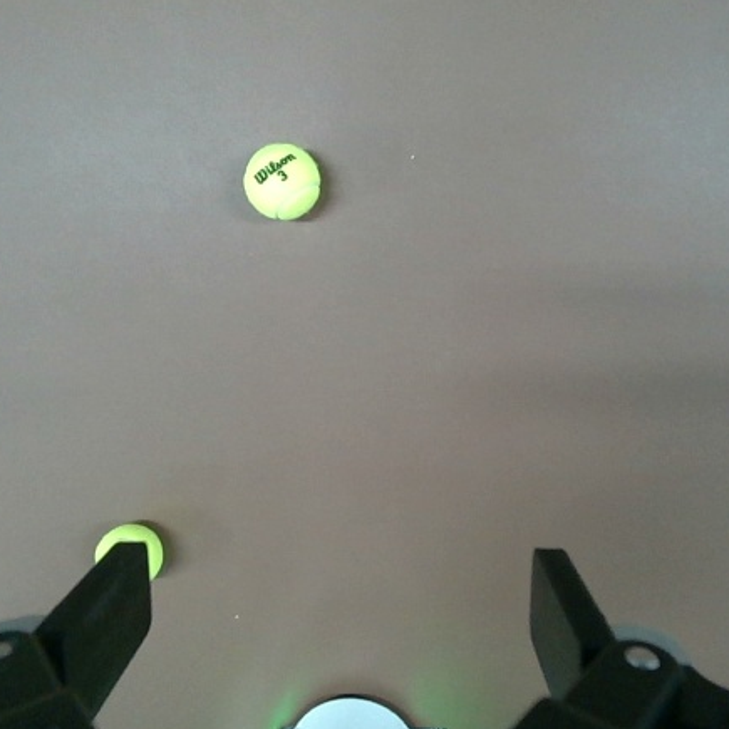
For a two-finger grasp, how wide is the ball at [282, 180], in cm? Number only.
6.5
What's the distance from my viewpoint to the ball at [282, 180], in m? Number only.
0.570
